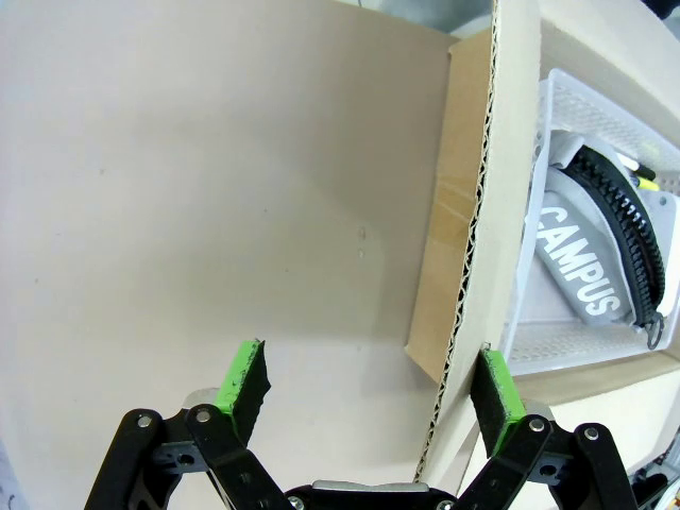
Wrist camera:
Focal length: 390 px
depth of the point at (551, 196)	26 centimeters.
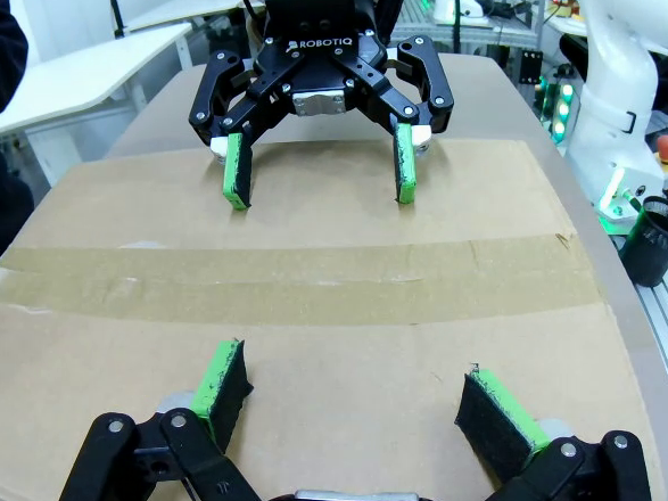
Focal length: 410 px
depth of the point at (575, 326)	16 centimeters.
